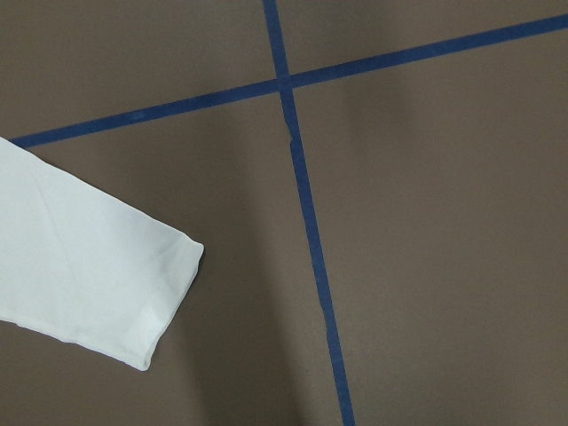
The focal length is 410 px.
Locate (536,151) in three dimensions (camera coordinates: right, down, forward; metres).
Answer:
(0.188, -0.045, 0.306)

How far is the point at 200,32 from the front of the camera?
1.041 ft

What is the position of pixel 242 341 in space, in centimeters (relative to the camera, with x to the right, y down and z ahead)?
(-3.5, 10.8, 34.3)

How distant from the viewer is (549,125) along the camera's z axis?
30.3 centimetres

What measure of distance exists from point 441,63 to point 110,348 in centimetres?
35.4

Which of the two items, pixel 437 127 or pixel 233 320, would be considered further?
pixel 233 320

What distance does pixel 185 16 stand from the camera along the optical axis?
31.7cm

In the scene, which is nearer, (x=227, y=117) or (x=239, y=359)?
(x=227, y=117)

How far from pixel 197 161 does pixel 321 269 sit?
0.434 ft

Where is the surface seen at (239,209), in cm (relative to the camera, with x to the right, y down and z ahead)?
(-3.7, -0.2, 33.0)

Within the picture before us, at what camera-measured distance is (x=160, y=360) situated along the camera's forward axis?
0.351 m

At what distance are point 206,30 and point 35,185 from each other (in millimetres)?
191

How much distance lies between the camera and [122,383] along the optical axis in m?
0.357

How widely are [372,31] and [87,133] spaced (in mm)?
239

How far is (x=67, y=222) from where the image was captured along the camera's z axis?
0.344 meters

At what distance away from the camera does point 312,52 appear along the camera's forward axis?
312 millimetres

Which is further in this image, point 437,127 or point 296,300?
point 296,300

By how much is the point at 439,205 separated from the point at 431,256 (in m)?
0.041

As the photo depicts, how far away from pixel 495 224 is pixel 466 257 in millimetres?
33

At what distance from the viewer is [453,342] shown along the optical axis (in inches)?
12.90

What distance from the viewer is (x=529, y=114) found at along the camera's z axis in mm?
303
